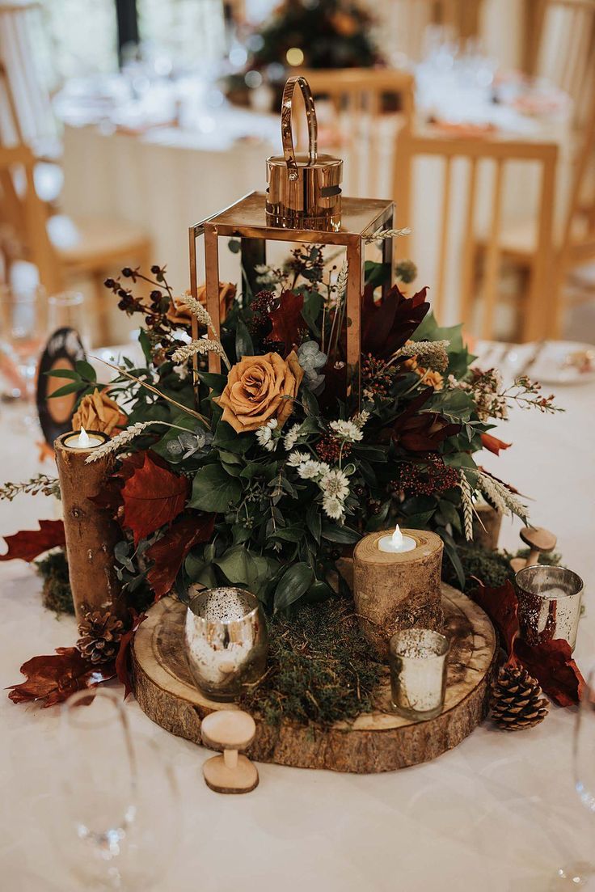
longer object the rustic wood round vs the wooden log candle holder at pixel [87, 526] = The rustic wood round
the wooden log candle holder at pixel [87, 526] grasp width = 5cm
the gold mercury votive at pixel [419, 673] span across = 4cm
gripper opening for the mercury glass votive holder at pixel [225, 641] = 7cm
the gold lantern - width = 18cm
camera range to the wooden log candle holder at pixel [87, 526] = 130cm
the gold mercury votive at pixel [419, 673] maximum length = 7cm
